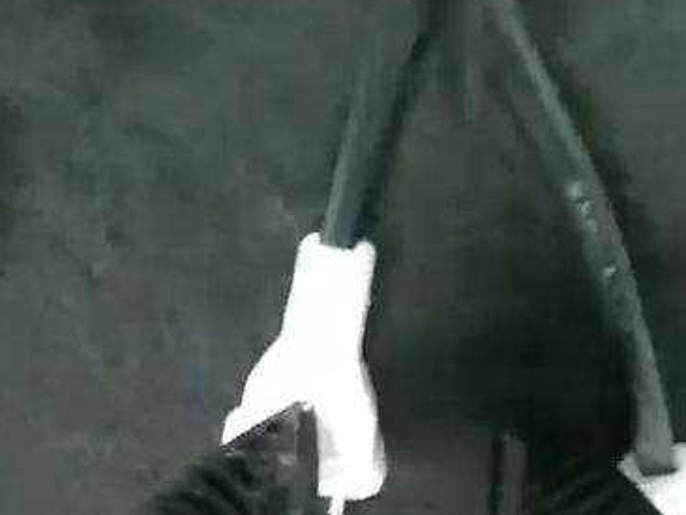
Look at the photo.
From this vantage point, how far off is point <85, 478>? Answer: 6.0 inches.
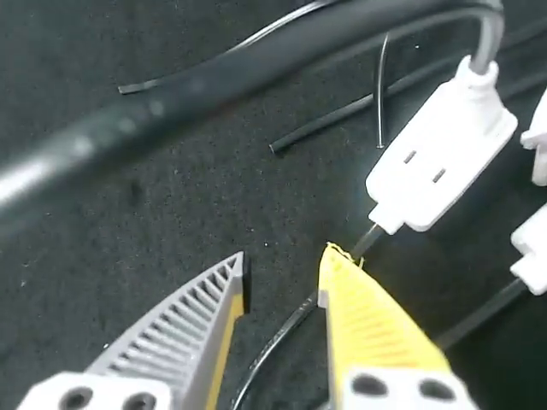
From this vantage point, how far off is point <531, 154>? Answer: 5.8 inches.
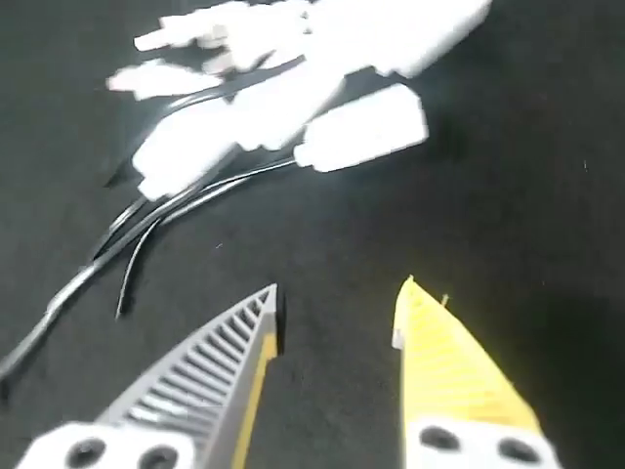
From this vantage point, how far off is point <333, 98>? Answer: 8.3 inches.
